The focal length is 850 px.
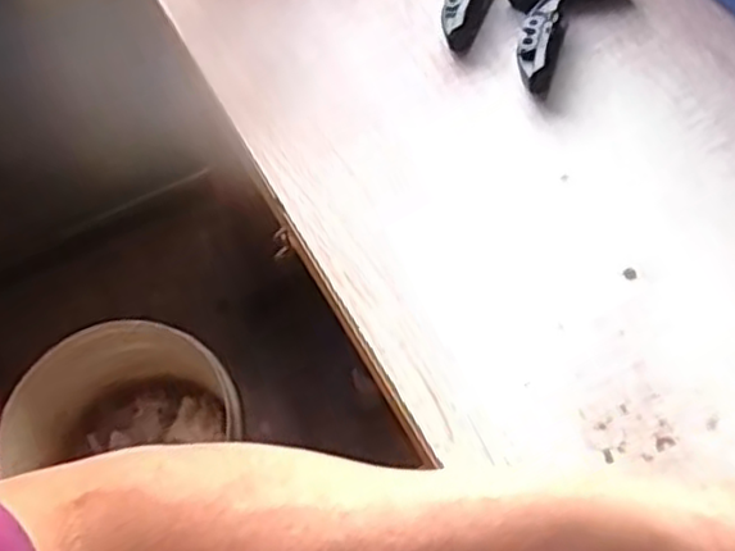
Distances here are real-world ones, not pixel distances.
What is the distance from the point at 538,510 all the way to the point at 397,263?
0.161 meters

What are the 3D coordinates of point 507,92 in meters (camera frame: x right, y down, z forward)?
(0.082, -0.108, 0.494)

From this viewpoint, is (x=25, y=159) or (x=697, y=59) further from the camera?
(x=25, y=159)

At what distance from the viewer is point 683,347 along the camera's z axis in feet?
1.410

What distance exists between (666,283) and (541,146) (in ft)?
0.333

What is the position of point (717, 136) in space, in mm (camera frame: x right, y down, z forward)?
(200, -80, 485)

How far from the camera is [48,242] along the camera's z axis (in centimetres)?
122.7

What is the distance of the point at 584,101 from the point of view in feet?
1.623

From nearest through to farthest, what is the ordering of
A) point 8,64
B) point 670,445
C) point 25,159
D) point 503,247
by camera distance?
point 670,445 → point 503,247 → point 8,64 → point 25,159

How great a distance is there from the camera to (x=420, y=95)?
49.5cm

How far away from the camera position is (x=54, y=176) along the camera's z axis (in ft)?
3.822

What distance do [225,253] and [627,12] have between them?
0.820 metres

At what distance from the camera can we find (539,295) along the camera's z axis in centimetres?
44.0

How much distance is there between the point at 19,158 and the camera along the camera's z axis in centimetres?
113.5

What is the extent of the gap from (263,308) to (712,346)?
2.937ft

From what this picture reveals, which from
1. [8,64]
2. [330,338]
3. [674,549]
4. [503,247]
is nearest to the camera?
[674,549]

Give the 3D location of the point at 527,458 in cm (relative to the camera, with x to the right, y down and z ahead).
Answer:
(7.4, 8.4, 40.4)

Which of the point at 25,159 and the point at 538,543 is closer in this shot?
the point at 538,543

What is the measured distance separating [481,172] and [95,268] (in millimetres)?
907

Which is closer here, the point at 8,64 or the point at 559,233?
the point at 559,233

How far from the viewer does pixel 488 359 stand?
425 mm

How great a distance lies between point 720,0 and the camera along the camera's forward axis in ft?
1.715

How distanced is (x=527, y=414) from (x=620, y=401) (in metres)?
0.046
